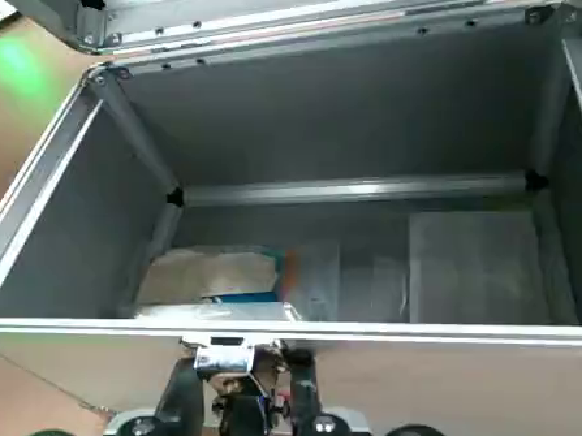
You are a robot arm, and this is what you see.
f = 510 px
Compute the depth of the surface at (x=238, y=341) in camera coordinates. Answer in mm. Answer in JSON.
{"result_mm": 149}
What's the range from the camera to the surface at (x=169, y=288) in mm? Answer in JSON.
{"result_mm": 297}
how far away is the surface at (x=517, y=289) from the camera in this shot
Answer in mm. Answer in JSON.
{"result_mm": 259}
